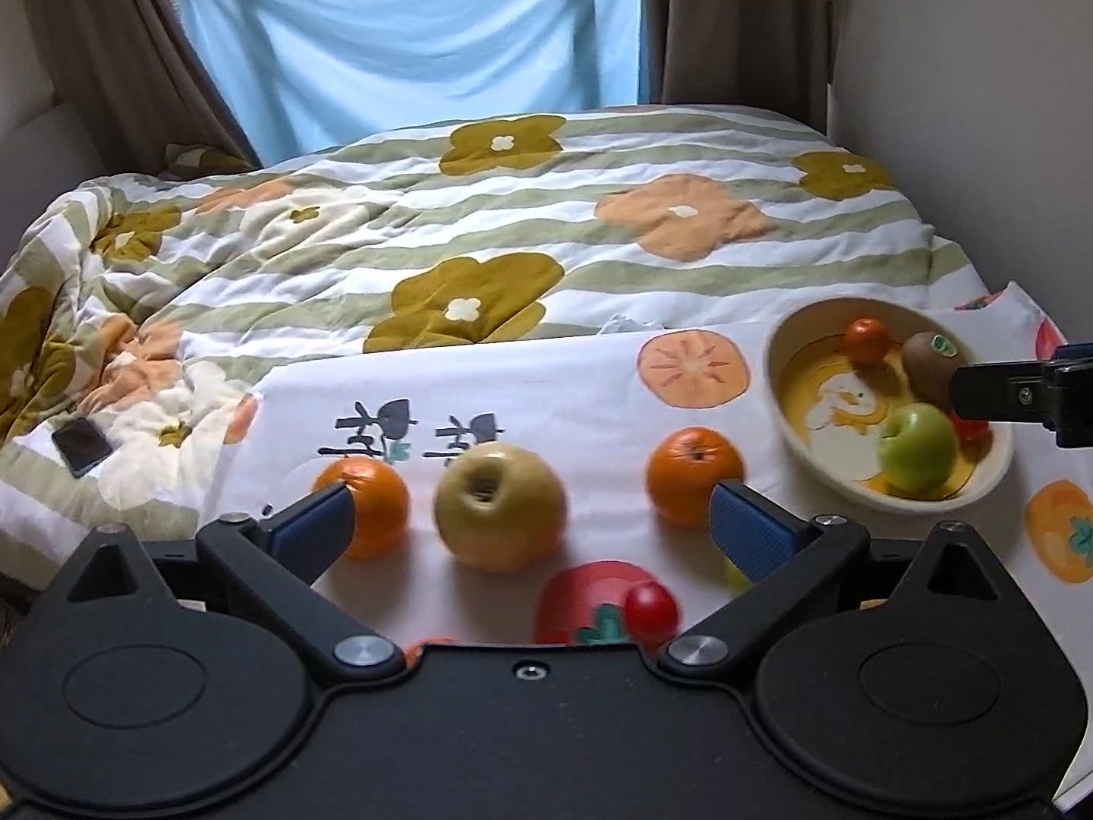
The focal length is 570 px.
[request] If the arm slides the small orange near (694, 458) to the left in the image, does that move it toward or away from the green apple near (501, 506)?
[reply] toward
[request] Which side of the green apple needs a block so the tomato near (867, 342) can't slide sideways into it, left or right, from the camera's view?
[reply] right
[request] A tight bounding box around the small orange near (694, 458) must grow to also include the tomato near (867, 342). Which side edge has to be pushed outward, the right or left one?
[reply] right
